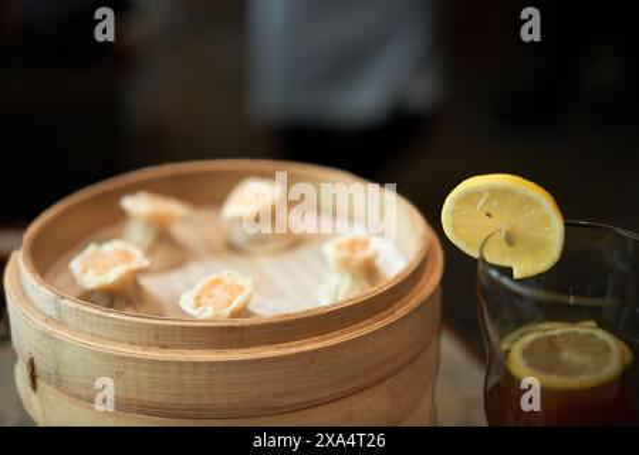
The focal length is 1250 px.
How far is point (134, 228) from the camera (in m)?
0.759
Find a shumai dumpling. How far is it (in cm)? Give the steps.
Location: (108, 272)
Opposite edges: (77, 282), (146, 259)
Apparent size = sqrt((146 - 77)^2 + (282 - 259)^2) = 73 px
Physical size ≈ 4.0 cm
Distance = focal length * physical size / apparent size = 1250 * 4.0 / 73 = 68.5 cm
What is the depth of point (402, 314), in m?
0.612
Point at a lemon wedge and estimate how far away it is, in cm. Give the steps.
Location: (506, 222)
Opposite edges: (446, 198), (563, 246)
Apparent size = sqrt((563 - 446)^2 + (246 - 198)^2) = 126 px
Physical size ≈ 5.9 cm
Distance = focal length * physical size / apparent size = 1250 * 5.9 / 126 = 58.5 cm
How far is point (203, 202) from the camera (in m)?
0.822
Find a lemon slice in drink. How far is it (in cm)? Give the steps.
Location: (567, 357)
Opposite edges: (509, 357), (624, 359)
Apparent size = sqrt((624 - 509)^2 + (359 - 357)^2) = 115 px
Physical size ≈ 5.3 cm
Distance = focal length * physical size / apparent size = 1250 * 5.3 / 115 = 57.6 cm
